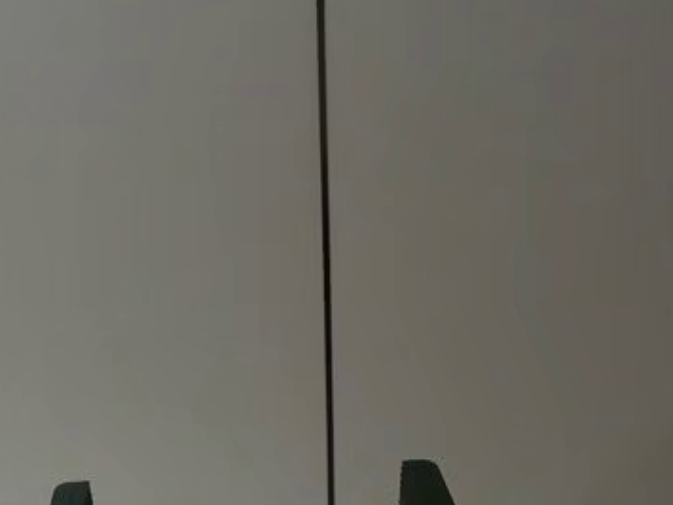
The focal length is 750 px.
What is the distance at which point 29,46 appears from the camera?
1.270ft

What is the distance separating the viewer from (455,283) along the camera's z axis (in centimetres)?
44.0

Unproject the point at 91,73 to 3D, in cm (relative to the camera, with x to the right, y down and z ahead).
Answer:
(-13.2, -9.7, 39.3)

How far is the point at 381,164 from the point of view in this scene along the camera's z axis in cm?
41.5

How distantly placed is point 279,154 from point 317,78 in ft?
0.148

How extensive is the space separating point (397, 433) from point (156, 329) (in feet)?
0.536

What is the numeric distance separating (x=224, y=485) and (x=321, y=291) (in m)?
0.152

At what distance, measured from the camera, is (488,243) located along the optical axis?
0.432 m

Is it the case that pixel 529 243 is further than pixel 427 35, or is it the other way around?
pixel 529 243

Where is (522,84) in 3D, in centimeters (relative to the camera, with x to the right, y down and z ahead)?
(9.4, -8.6, 40.3)

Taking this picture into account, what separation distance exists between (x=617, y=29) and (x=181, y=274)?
0.263 m

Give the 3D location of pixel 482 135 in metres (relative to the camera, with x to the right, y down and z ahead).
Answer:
(0.076, -0.061, 0.412)

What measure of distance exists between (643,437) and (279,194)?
0.265 m

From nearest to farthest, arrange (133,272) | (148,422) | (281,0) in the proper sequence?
(281,0) < (133,272) < (148,422)

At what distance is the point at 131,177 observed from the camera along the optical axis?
413 millimetres

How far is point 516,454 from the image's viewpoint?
0.479 metres

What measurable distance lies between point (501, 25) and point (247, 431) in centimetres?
27.8

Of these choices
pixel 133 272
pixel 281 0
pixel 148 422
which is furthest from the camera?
pixel 148 422

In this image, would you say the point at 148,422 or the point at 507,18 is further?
the point at 148,422

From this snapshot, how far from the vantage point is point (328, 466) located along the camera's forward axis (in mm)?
483

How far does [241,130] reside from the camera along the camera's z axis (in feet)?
1.335

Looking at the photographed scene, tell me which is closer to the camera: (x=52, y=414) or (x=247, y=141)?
(x=247, y=141)

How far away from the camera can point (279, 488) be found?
0.485m
